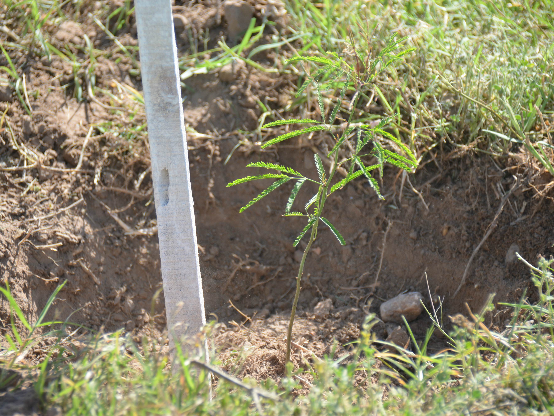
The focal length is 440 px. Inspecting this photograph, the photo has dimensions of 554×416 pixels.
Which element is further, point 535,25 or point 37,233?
point 535,25

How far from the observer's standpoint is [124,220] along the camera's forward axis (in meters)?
2.40

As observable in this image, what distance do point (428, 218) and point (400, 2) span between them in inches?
63.3

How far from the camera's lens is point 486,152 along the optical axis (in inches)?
88.5

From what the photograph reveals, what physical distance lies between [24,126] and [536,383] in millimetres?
2654

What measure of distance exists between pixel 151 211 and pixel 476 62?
199cm

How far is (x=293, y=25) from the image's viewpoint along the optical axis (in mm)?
2908

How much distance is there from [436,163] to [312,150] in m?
0.67

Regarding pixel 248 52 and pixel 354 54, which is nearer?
pixel 354 54

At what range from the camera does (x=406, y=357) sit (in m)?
1.47

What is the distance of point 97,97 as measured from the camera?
8.88 ft

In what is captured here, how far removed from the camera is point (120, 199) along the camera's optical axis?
8.04 ft

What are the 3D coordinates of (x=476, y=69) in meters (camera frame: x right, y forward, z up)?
(1.12, 2.44, 0.78)

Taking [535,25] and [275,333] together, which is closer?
[275,333]

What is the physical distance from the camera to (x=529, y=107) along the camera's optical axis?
2300 millimetres

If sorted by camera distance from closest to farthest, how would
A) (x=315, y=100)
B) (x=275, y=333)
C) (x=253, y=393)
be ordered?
1. (x=253, y=393)
2. (x=275, y=333)
3. (x=315, y=100)

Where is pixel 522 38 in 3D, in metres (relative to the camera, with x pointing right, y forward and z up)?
(1.52, 2.68, 1.04)

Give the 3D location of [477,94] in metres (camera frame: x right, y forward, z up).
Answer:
(1.07, 2.33, 0.61)

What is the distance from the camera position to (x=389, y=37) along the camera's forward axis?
269 centimetres

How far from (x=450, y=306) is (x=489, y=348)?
75 centimetres

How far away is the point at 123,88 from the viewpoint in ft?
8.94

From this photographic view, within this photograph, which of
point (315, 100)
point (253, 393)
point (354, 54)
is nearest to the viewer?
point (253, 393)

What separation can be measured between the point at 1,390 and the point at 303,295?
4.61 feet
